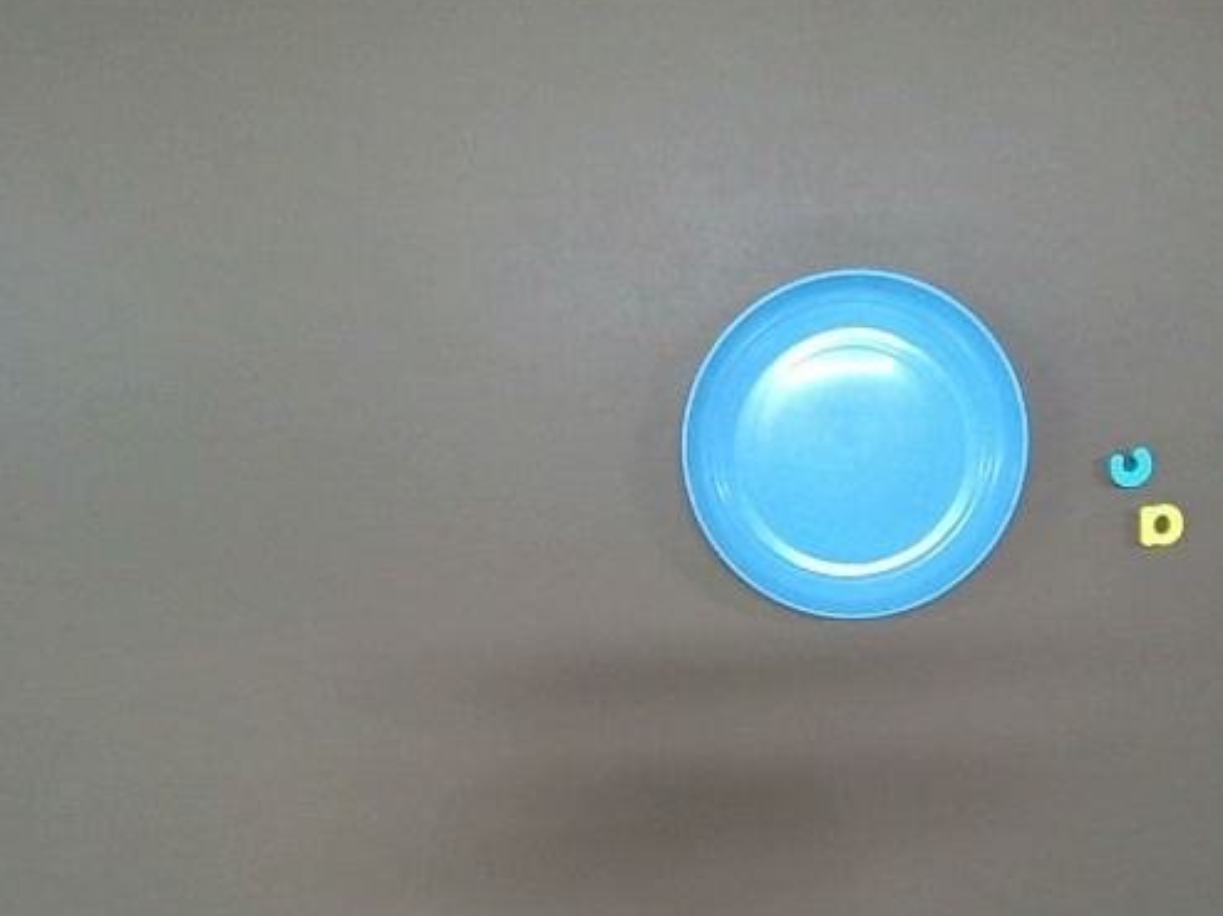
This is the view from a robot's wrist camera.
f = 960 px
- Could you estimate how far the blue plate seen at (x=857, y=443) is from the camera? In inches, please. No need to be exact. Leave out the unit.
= 22
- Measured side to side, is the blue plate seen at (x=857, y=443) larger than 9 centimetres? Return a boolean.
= True
